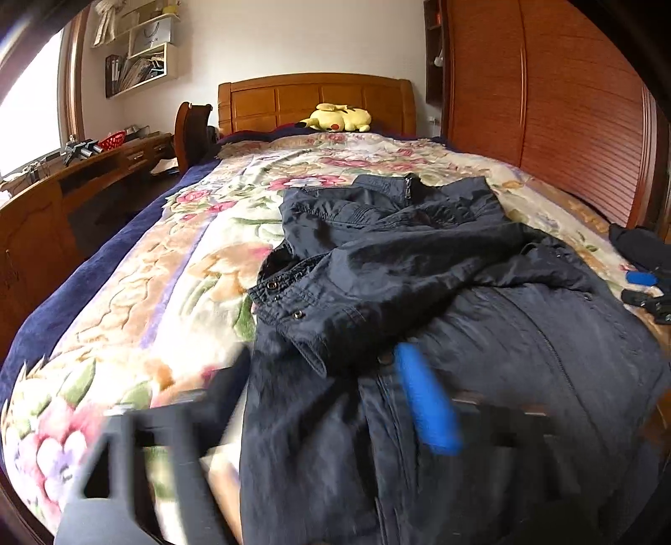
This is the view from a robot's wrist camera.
Range to the spot at (193, 97) in cm? Round it. Digits only.
134
Could you estimate how far the floral blanket at (139, 294) is from the camera in cm? Round it. Digits only.
29
Of the spot at (435, 206) and the dark navy jacket at (440, 294), which has the smaller depth?
dark navy jacket at (440, 294)
In three-dimensional space, how far apart are the floral blanket at (139, 294) and the dark navy jacket at (440, 294) in cm? Round it. Digits only.
37
Which is nearest the camera out of the spot at (516, 238) and the spot at (271, 398)?
spot at (271, 398)
whats closer to the camera the spot at (353, 406) or the spot at (374, 481)
spot at (374, 481)
I'd like to know the distance between the spot at (516, 238) and the spot at (193, 97). In cm, please. Round it. Digits only.
208
